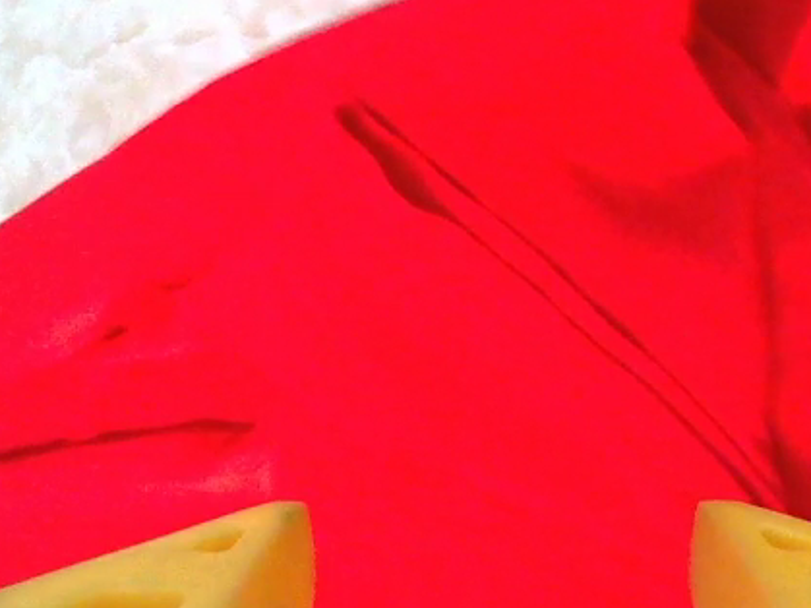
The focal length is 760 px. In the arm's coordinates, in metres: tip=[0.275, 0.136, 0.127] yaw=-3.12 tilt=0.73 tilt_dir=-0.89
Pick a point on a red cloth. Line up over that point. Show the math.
Red cloth: at (633, 225)
Spot straight below the gripper: (715, 434)
Gap right in the image ≈ -0.018 m
Gap up in the image ≈ 0.053 m
Image right, in the arm's axes = (cos(yaw), sin(yaw)) = (cos(-3.12), sin(-3.12)) = (-1.000, -0.022)
Image up, in the arm's axes = (-sin(yaw), cos(yaw)) = (0.022, -1.000)
Move = gap right × image right + gap up × image up = -0.018 × (-1.000, -0.022) + 0.053 × (0.022, -1.000) = (0.019, -0.053) m
Target = tip + move = (0.275, 0.136) + (0.019, -0.053) = (0.294, 0.083) m
Distance to move = √(0.019² + (-0.053)²) = 0.056 m
Already lined up (within 0.02 m)? 0.056 ≥ 0.02, so no
